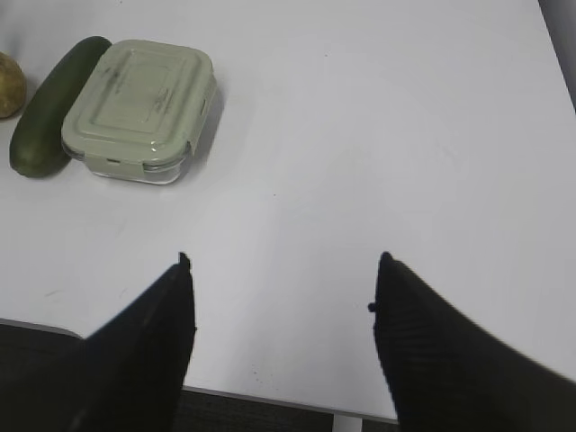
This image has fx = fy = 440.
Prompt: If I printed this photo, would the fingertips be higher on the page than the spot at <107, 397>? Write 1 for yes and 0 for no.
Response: 1.

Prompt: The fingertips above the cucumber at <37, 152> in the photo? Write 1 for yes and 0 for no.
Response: 0.

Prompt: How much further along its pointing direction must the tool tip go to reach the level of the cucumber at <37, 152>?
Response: 26.1 cm.

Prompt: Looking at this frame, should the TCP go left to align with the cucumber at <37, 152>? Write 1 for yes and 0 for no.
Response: 1

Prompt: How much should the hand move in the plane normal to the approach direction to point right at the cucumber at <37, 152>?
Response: 20.2 cm to the left; 4.5 cm down.

